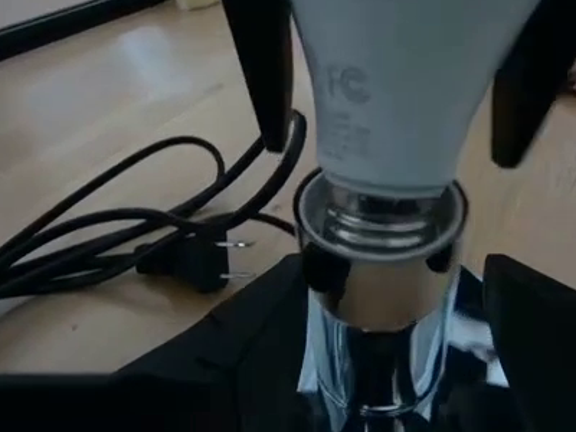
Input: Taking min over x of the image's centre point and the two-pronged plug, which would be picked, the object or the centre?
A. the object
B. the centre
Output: A.
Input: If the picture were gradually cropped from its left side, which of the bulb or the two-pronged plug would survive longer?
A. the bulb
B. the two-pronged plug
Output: A.
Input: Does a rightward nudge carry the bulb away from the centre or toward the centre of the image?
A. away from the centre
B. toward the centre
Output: A.
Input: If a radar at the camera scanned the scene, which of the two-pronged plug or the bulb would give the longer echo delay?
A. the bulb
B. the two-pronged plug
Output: B.
